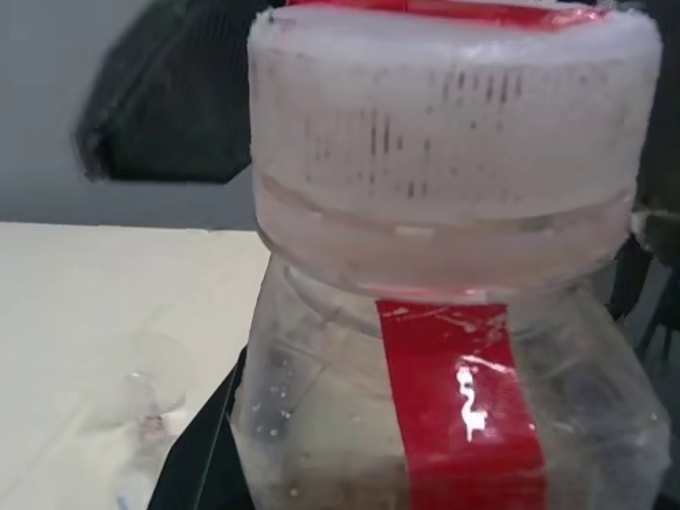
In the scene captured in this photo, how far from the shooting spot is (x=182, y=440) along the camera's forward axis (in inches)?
2.67

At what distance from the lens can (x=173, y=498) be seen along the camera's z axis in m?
0.06

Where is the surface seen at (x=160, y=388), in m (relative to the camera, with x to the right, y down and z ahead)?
(-0.123, 0.093, 0.367)

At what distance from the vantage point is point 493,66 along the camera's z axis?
0.06m

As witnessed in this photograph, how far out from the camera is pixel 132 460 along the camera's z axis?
1.035 ft

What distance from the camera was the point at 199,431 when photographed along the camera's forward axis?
6.8cm

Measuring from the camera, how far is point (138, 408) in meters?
0.35

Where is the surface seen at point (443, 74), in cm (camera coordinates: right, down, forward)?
(1.1, -1.9, 5.7)

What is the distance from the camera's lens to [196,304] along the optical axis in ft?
1.57

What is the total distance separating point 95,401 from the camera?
0.36 meters

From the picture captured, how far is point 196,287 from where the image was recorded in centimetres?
50.6
